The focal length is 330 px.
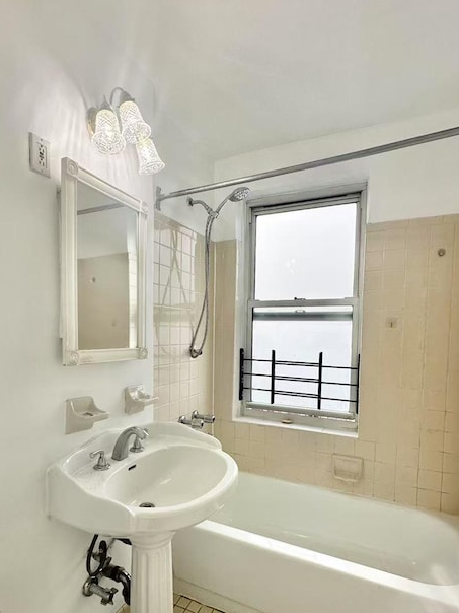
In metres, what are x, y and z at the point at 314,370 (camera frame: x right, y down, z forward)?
(0.53, 0.43, 2.13)

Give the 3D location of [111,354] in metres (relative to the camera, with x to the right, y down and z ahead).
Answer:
(-0.45, 0.19, 1.22)

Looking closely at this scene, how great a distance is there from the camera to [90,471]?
1052mm

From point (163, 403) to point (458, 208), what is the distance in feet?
5.82

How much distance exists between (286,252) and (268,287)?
257 millimetres

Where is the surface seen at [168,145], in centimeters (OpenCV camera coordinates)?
(-32, -80, 183)

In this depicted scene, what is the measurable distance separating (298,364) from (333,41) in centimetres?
157

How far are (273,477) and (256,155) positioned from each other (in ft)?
6.60

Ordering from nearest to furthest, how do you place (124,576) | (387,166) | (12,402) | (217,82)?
(12,402), (124,576), (217,82), (387,166)

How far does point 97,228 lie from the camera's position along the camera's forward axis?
1229 millimetres

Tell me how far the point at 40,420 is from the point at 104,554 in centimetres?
58

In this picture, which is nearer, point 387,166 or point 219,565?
point 219,565

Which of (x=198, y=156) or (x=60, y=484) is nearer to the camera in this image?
(x=60, y=484)

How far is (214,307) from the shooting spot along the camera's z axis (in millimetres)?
2295

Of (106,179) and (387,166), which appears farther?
(387,166)

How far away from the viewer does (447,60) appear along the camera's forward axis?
5.07ft

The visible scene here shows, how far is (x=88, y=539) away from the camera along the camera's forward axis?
109 cm

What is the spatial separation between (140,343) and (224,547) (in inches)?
38.1

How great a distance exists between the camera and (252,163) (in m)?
2.24

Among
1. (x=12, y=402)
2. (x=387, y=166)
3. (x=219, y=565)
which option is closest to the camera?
(x=12, y=402)

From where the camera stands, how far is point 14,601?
0.82 m

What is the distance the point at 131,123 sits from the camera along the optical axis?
125 cm

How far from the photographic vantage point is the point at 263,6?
4.23 ft
